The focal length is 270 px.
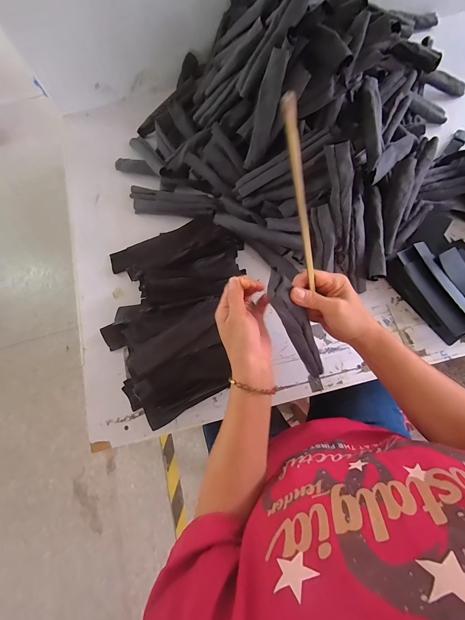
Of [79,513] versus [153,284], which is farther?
[79,513]

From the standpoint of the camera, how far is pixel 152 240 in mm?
612

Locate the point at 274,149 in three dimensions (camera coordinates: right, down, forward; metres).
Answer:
(0.080, -0.309, 0.527)

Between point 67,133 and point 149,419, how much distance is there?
757mm

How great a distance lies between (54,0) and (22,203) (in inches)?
56.29

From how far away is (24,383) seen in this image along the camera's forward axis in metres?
1.376

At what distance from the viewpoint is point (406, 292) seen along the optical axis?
0.539 m

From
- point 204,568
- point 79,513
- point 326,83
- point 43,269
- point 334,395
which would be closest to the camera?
point 204,568

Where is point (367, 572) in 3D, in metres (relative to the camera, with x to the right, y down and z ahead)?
(0.096, 0.185, 0.194)

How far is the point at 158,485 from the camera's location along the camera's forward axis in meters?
1.179

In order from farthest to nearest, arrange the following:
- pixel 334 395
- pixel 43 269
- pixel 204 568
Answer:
1. pixel 43 269
2. pixel 334 395
3. pixel 204 568

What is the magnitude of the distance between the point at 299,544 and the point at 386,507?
0.263 feet

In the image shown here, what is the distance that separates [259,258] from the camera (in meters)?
0.597

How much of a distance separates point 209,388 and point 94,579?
4.038ft

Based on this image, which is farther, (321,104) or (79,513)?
(79,513)

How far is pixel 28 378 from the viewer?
1381 mm

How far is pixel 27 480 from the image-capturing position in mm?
1289

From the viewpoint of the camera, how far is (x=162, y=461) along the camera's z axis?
3.944 ft

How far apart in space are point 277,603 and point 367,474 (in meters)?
0.134

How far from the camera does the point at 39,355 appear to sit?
139.6 centimetres

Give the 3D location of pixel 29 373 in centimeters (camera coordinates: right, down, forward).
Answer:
(-102.6, 32.3, 138.2)

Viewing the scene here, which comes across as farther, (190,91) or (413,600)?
(190,91)

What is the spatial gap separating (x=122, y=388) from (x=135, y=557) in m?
1.054
